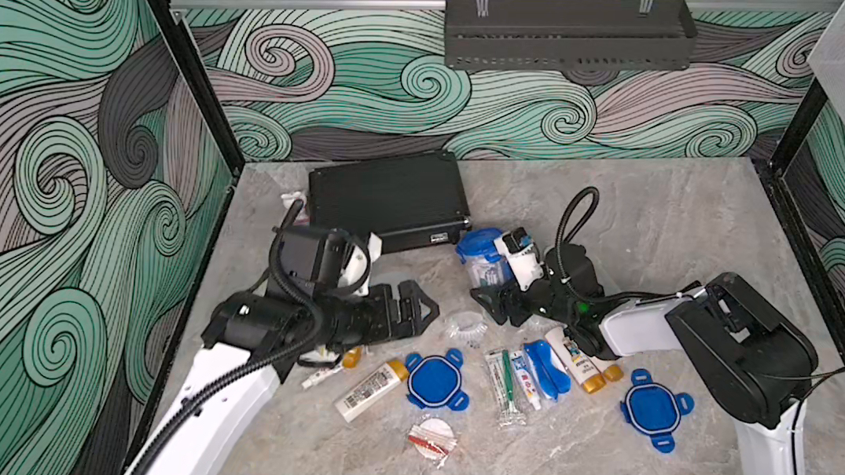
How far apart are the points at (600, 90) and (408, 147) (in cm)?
42.2
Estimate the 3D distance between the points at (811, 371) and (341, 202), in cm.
81.3
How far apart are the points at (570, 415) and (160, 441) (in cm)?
61.0
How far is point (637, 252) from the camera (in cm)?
108.8
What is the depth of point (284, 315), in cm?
51.7
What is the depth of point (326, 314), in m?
0.606
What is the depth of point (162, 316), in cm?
99.7
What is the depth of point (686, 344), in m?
0.571
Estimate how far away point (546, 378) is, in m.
0.919
